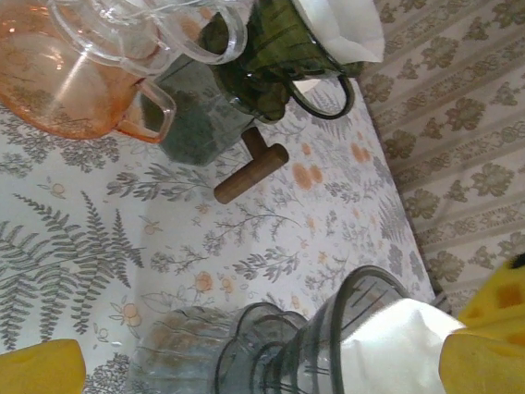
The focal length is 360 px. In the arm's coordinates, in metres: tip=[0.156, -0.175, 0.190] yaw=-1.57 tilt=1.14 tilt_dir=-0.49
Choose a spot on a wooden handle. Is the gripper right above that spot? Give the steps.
Wooden handle: pixel (251, 172)
Spot straight below the gripper: (38, 385)
Gap right in the picture: about 0.107 m
Gap up in the picture: about 0.168 m
Picture right, in the arm's axes = (cos(yaw), sin(yaw)) = (cos(-1.57), sin(-1.57)) = (0.001, -1.000)
Picture up, in the arm's axes = (-sin(yaw), cos(yaw)) = (1.000, 0.001)
Move = gap right * picture right + gap up * picture up = 0.107 * (0.001, -1.000) + 0.168 * (1.000, 0.001) = (0.168, -0.107) m
New position = tip + move = (0.156, -0.175) + (0.168, -0.107) = (0.324, -0.282) m
Distance to move = sqrt(0.168^2 + (-0.107)^2) = 0.199 m
Lined up (within 0.02 m)? 0.199 >= 0.02, so no
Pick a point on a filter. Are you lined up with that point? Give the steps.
Filter: pixel (399, 369)
Spot straight below the gripper: (38, 385)
Gap right in the picture: about 0.074 m
Gap up in the picture: about 0.000 m
Picture right, in the arm's axes = (cos(yaw), sin(yaw)) = (cos(-1.57), sin(-1.57)) = (0.001, -1.000)
Picture up, in the arm's axes = (-sin(yaw), cos(yaw)) = (1.000, 0.001)
Move = gap right * picture right + gap up * picture up = 0.074 * (0.001, -1.000) + 0.000 * (1.000, 0.001) = (0.000, -0.074) m
New position = tip + move = (0.156, -0.175) + (0.000, -0.074) = (0.156, -0.249) m
Distance to move = sqrt(0.000^2 + (-0.074)^2) = 0.074 m
Lined up (within 0.02 m)? 0.074 >= 0.02, so no
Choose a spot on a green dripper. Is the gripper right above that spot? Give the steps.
Green dripper: pixel (274, 45)
Spot straight below the gripper: (38, 385)
Gap right in the picture: about 0.050 m
Gap up in the picture: about 0.201 m
Picture right, in the arm's axes = (cos(yaw), sin(yaw)) = (cos(-1.57), sin(-1.57)) = (0.001, -1.000)
Picture up, in the arm's axes = (-sin(yaw), cos(yaw)) = (1.000, 0.001)
Move = gap right * picture right + gap up * picture up = 0.050 * (0.001, -1.000) + 0.201 * (1.000, 0.001) = (0.201, -0.050) m
New position = tip + move = (0.156, -0.175) + (0.201, -0.050) = (0.357, -0.225) m
Distance to move = sqrt(0.201^2 + (-0.050)^2) = 0.207 m
Lined up (within 0.02 m)? 0.207 >= 0.02, so no
